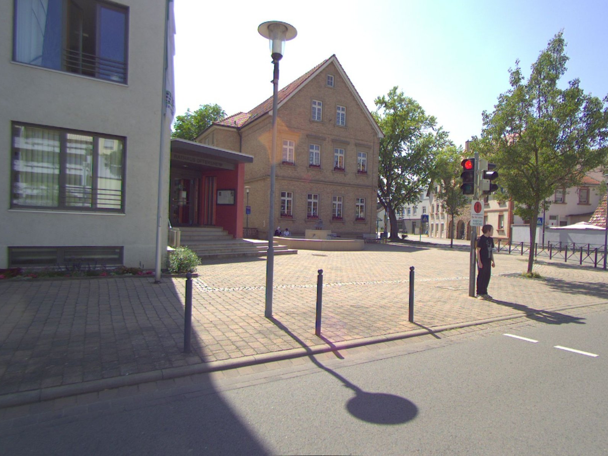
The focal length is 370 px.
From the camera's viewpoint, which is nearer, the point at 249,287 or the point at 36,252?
the point at 249,287

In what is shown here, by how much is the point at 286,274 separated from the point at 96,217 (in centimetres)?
508

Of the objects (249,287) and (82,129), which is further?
(82,129)

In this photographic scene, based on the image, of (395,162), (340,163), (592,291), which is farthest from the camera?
(395,162)

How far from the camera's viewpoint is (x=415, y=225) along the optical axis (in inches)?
3082

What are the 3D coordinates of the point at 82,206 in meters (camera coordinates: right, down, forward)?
(-5.62, -0.51, 9.79)

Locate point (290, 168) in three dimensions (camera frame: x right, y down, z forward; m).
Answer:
(-1.11, -4.70, 30.89)

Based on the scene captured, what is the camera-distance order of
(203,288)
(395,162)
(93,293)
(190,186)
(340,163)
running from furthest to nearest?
(395,162)
(340,163)
(190,186)
(203,288)
(93,293)

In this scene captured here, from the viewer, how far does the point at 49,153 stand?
9.70 metres

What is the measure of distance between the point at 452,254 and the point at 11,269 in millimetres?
18751

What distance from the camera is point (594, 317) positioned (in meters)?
6.66

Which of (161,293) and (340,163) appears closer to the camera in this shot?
(161,293)

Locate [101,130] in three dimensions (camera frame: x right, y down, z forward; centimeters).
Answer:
(-514, -238, 979)

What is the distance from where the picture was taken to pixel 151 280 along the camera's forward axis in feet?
27.5

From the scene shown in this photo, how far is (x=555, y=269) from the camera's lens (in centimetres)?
1535

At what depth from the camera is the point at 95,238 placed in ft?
32.1

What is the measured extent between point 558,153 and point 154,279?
12444mm

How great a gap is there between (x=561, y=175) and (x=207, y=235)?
13937 millimetres

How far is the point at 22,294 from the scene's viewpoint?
665 cm

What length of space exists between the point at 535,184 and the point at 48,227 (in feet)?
47.5

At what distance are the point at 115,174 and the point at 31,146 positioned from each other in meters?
1.88

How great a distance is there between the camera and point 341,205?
1320 inches

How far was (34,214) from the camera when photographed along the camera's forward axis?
9.14 metres
